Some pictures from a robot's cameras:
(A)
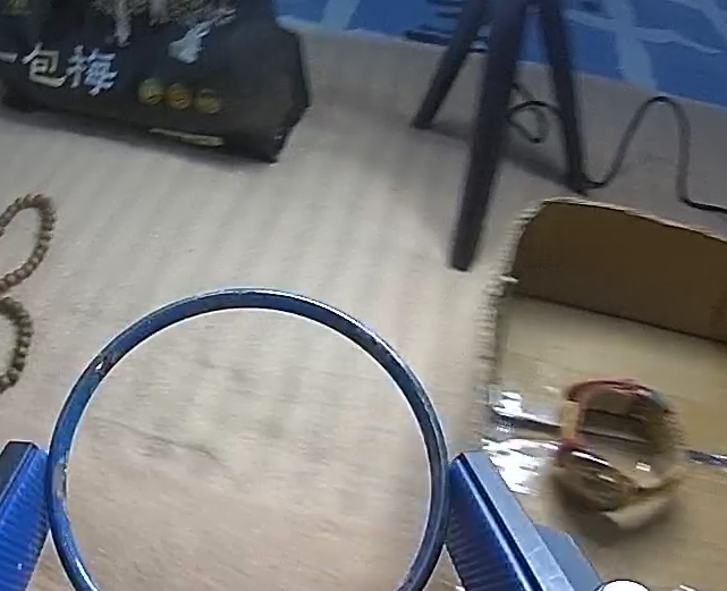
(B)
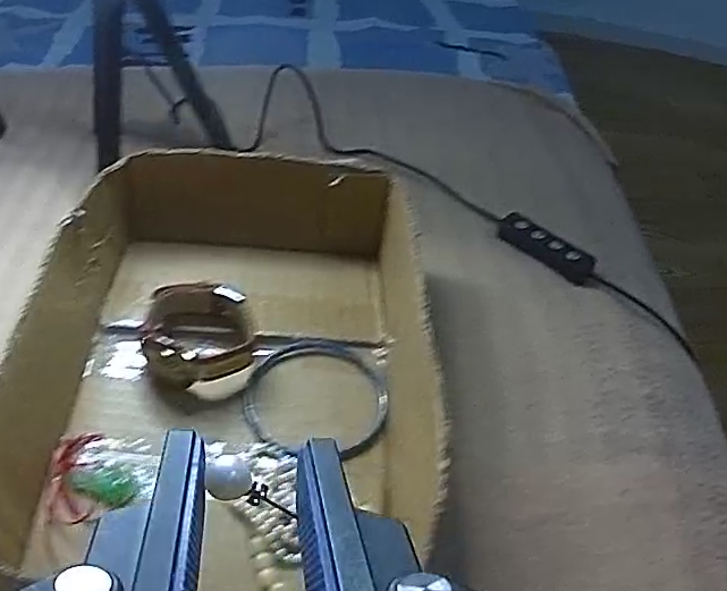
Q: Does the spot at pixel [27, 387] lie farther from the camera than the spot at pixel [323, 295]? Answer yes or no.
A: No.
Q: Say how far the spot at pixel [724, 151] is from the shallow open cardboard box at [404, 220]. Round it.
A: Best guess: 50 in.
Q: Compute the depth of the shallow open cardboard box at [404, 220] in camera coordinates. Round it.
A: About 14 in.
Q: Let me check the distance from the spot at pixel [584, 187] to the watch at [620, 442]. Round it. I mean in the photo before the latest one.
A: I get 8 in.
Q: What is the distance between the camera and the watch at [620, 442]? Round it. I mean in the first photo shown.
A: It's 12 in away.
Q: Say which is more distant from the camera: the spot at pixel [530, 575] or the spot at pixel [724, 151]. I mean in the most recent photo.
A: I think the spot at pixel [724, 151].
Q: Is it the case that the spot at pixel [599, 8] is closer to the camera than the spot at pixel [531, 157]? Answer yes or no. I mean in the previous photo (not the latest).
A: No.
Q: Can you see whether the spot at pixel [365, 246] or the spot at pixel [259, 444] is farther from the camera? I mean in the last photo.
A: The farther one is the spot at pixel [365, 246].
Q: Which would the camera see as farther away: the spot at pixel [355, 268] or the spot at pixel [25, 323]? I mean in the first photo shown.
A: The spot at pixel [355, 268].
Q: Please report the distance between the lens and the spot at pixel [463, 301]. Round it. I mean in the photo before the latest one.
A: About 14 in from the camera.
